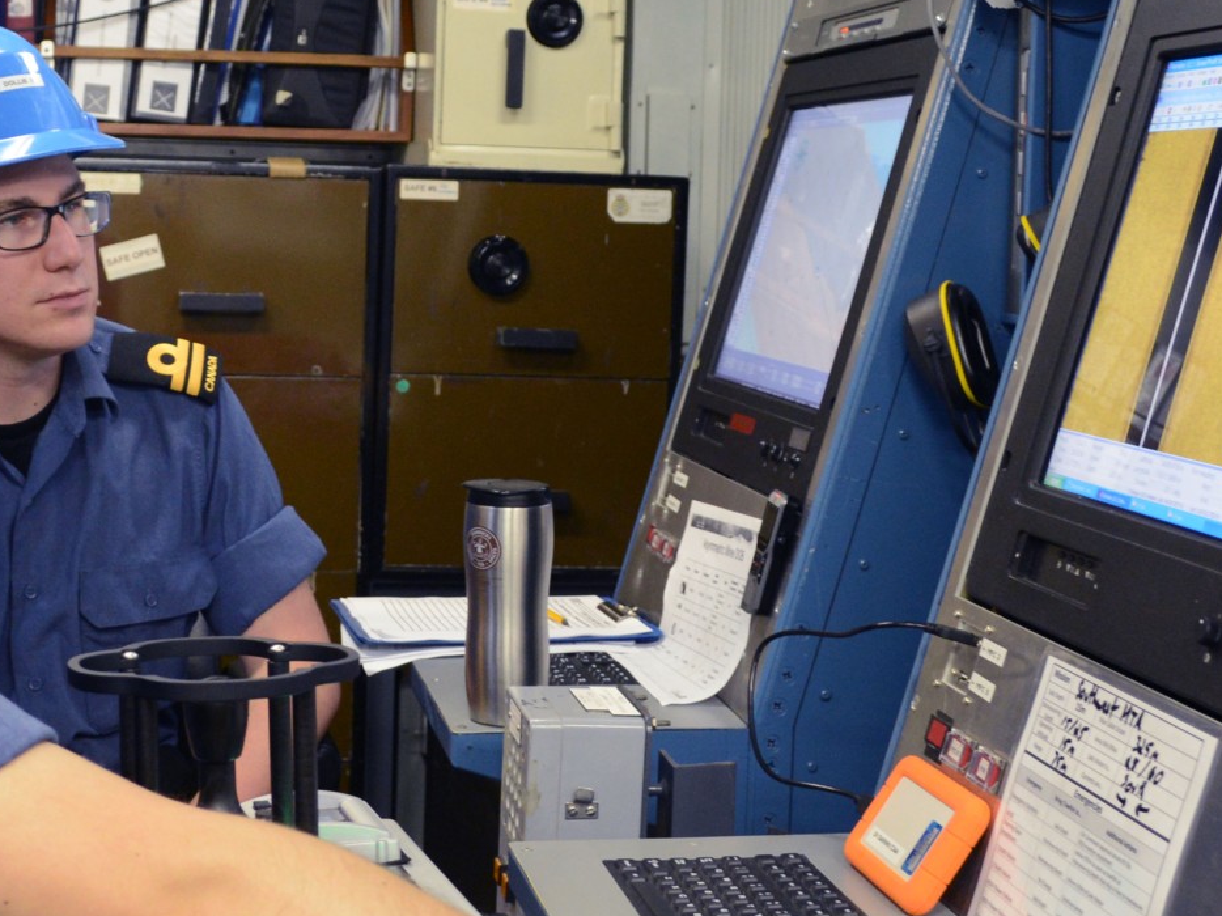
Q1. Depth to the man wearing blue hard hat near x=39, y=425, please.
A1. That's 1.88m.

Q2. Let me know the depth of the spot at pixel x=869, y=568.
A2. Approximately 1.71m.

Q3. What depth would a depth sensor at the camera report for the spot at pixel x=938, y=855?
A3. The spot at pixel x=938, y=855 sits about 1.21m away.

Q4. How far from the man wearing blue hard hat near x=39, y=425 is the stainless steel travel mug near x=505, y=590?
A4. Close to 0.50m.

